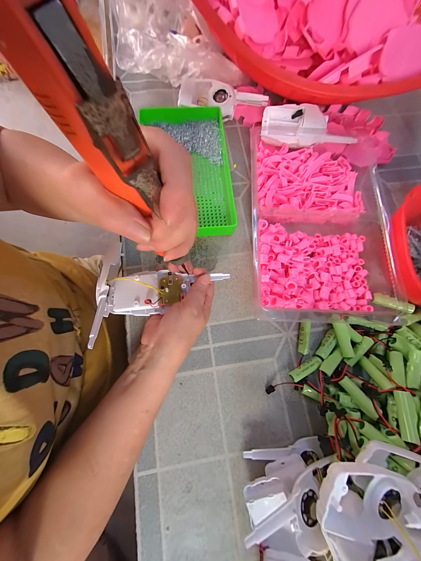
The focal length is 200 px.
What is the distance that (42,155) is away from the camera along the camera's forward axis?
0.742 ft

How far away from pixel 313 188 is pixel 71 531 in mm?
517

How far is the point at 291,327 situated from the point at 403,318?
164mm

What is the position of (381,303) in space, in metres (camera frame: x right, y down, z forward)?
(0.270, 0.037, 0.311)

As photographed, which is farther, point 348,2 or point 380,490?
point 348,2

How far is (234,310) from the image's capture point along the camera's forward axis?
1.021 feet

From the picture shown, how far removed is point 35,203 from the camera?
0.251 meters

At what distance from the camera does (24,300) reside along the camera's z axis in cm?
19.3

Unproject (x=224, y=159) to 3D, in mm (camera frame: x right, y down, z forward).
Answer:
(26, -222, 367)

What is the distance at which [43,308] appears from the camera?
20.8 centimetres

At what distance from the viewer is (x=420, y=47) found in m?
0.296

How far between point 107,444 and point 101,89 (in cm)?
28.9

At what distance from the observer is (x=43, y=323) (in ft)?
0.667

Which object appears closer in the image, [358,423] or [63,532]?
[63,532]

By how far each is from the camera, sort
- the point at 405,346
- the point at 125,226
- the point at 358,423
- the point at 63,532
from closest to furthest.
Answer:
1. the point at 125,226
2. the point at 63,532
3. the point at 358,423
4. the point at 405,346

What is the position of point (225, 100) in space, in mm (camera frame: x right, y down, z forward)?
(28, -335, 370)

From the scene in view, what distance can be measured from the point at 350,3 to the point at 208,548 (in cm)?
74.6

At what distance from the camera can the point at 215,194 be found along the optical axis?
1.144 feet

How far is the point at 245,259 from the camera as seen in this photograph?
0.333 meters

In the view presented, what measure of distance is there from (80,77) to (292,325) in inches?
12.83

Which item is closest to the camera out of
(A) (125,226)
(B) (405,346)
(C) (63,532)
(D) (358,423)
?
(A) (125,226)

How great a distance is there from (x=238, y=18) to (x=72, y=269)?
44.9cm

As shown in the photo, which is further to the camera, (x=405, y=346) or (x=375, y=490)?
(x=405, y=346)
